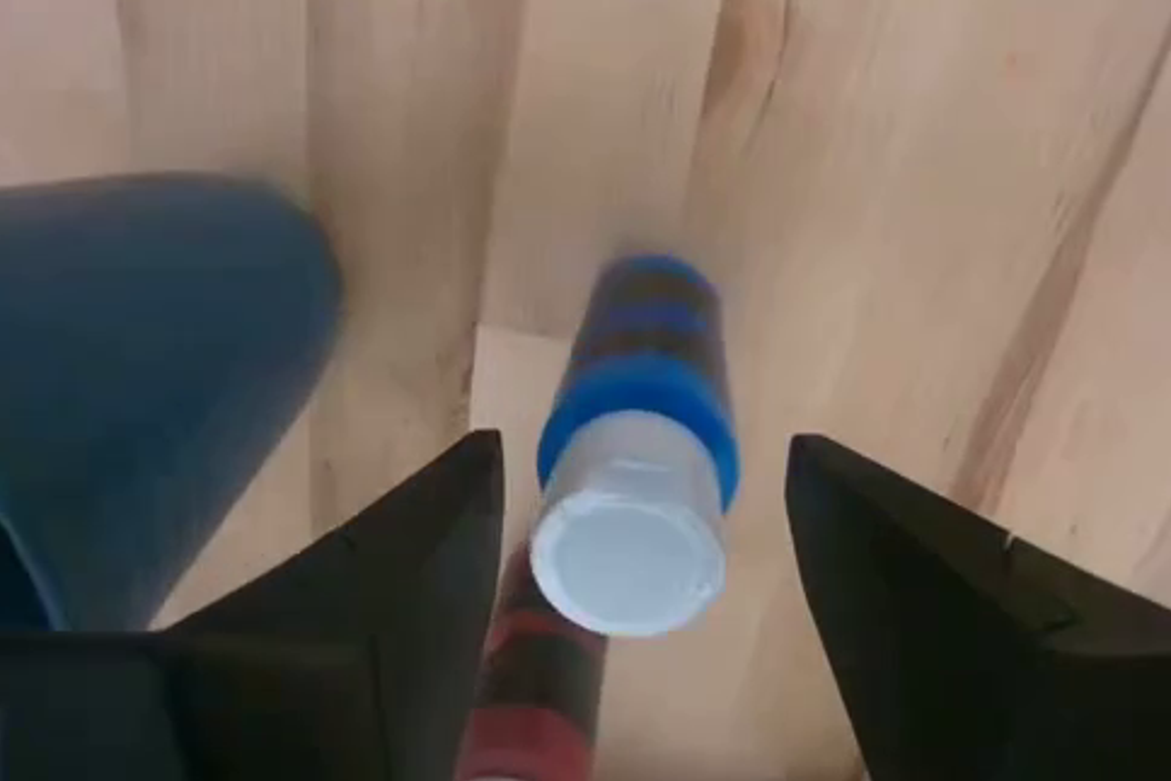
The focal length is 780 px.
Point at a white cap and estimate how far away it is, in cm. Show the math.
Location: (625, 542)
Edges: (627, 412), (627, 634)
Span in pixels = 634 - 412 = 222 px
True span ≈ 3.1 cm
Distance = focal length · true span / span in pixels = 780 · 3.1 / 222 = 10.9 cm
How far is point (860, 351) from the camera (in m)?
0.19
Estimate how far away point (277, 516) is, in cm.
23.5
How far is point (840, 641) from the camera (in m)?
0.09
